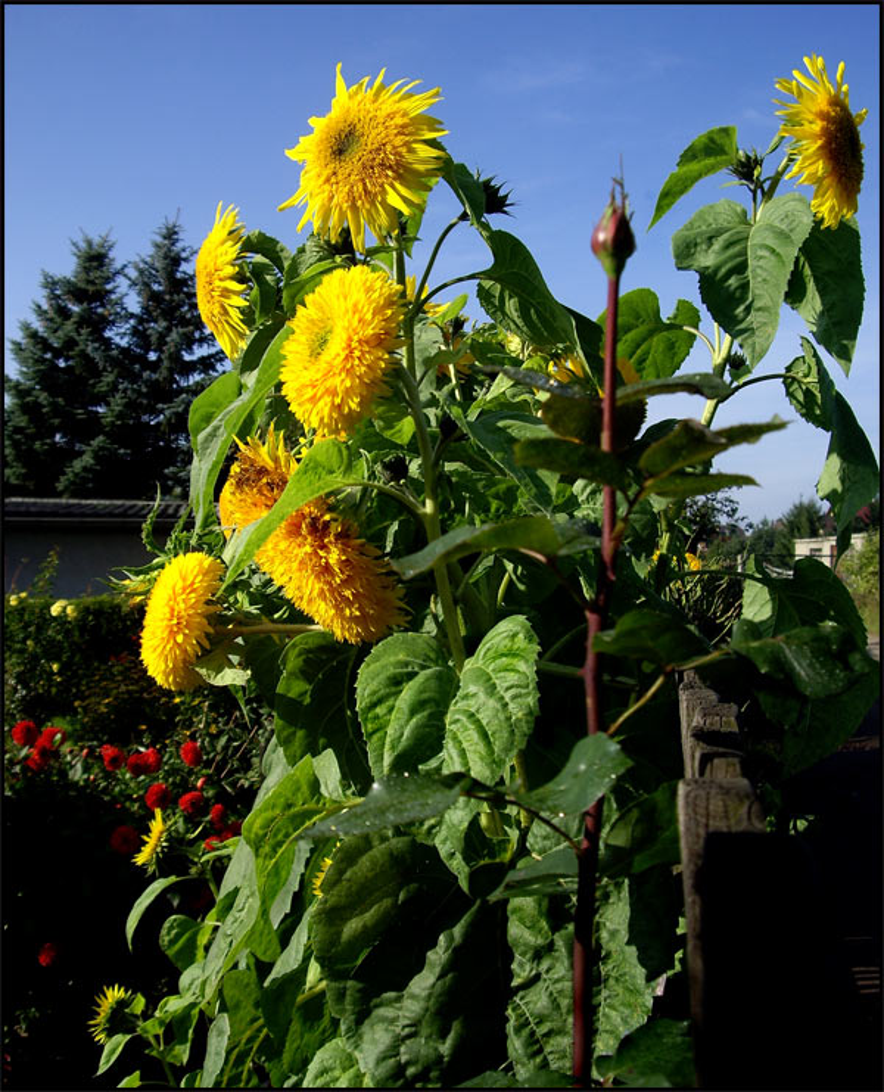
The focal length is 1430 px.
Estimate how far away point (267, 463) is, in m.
1.160
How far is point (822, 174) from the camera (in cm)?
121.5
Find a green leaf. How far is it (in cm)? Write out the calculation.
Pixel: (498, 541)
Endpoints: (392, 560), (597, 537)
Size in the image = √((597 - 392)² + (560 - 537)²) = 206 px
Real size ≈ 11.4 cm
Depth = focal length · real size / size in the image = 1430 · 11.4 / 206 = 79.1 cm
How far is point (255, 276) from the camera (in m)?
1.203
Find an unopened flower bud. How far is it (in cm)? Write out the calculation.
Pixel: (613, 238)
Endpoints: (612, 276), (613, 195)
Size in the image = √((613 - 612)² + (276 - 195)²) = 81 px
Real size ≈ 4.2 cm
Depth = focal length · real size / size in the image = 1430 · 4.2 / 81 = 74.1 cm
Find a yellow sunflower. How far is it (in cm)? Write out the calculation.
Pixel: (367, 159)
Endpoints: (318, 233), (419, 81)
Size in the image = √((419 - 318)² + (233 - 81)²) = 182 px
Real size ≈ 13.8 cm
Depth = focal length · real size / size in the image = 1430 · 13.8 / 182 = 108.4 cm
